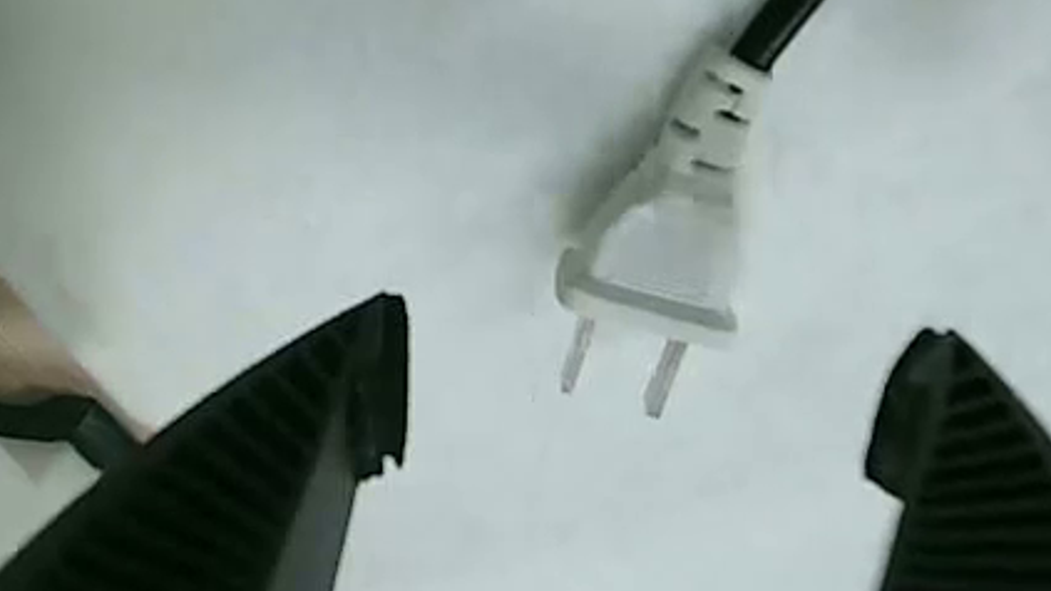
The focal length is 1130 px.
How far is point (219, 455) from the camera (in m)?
0.104
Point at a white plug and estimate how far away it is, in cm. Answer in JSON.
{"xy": [649, 266], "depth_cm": 16.0}
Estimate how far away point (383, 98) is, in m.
0.158
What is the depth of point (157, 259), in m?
0.180
